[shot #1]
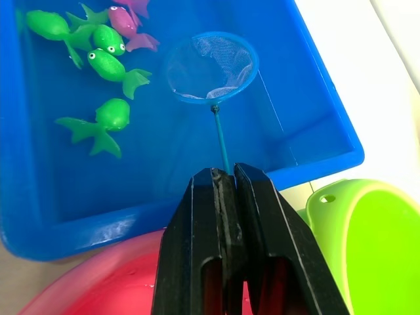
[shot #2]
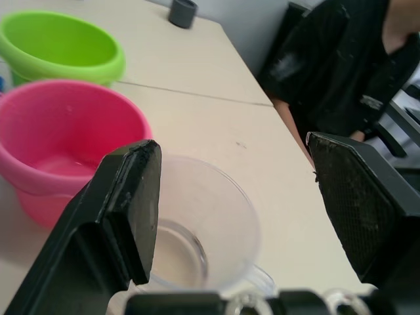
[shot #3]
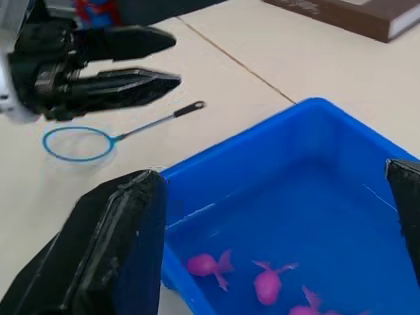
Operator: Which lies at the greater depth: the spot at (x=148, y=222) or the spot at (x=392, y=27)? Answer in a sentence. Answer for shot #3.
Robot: The spot at (x=392, y=27) is farther.
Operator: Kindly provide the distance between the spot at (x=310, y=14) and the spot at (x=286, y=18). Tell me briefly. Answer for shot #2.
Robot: Estimated: 0.144 m.
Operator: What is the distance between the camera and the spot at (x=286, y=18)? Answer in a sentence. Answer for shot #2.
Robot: I'd estimate 0.908 m.
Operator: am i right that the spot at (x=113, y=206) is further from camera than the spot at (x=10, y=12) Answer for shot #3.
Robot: no
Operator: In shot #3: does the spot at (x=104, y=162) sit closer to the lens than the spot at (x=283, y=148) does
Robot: no
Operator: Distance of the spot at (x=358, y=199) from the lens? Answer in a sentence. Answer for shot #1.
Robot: The spot at (x=358, y=199) sits about 0.136 m away.
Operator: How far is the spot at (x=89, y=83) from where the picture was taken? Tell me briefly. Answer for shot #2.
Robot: Somewhere near 0.216 m.
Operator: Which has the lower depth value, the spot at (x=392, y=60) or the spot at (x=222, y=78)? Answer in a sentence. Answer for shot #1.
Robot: It looks like the spot at (x=222, y=78) is nearer.
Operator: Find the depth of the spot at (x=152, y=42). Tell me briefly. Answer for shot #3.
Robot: Roughly 0.328 m.
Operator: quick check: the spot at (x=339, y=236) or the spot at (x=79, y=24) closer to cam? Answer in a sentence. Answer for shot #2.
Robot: Pretty sure it's the spot at (x=339, y=236).
